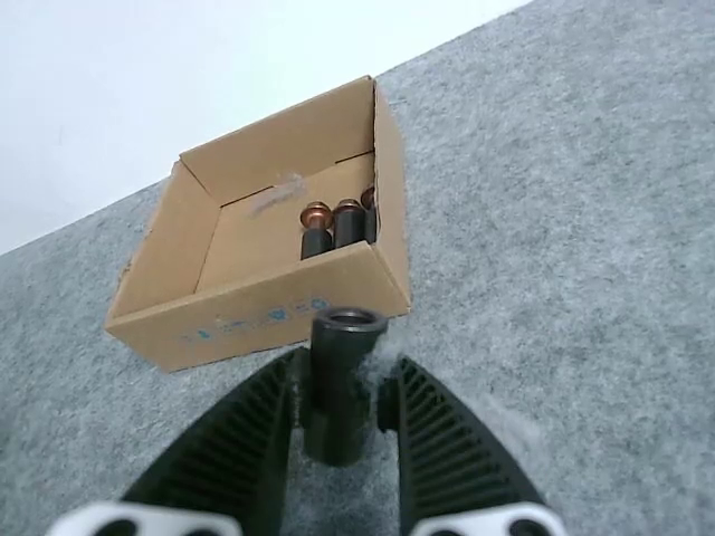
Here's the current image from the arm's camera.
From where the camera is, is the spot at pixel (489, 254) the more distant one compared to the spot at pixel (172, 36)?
no
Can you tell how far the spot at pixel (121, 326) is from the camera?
249 mm.
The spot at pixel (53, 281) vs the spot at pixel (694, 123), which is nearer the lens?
I'd say the spot at pixel (694, 123).
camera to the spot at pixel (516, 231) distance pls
Around 239 mm.
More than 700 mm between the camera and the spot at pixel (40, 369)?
no
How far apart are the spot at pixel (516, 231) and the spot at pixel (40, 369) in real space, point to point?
My estimate is 333 mm.
